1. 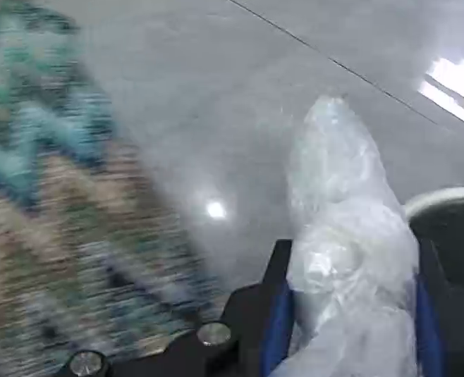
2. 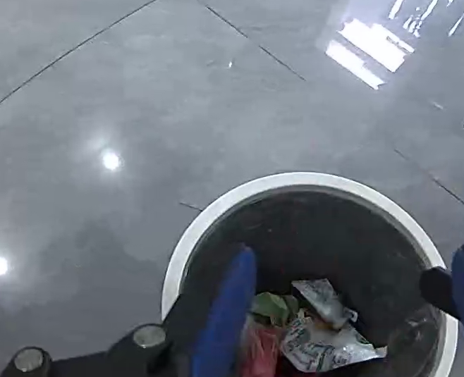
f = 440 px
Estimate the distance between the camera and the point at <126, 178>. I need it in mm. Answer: 674 mm
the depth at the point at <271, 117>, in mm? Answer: 754 mm
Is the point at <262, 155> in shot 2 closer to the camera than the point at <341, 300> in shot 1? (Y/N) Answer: N
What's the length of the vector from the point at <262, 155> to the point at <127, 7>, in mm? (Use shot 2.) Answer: 437 mm
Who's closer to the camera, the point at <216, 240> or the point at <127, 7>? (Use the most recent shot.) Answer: the point at <216, 240>
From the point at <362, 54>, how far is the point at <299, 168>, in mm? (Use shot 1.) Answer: 938 mm
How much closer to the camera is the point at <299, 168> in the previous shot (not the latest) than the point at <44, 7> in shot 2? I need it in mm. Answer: 701 mm
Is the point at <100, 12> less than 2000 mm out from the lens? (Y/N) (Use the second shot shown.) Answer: Y
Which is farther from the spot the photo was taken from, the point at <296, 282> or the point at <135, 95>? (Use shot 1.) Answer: the point at <135, 95>
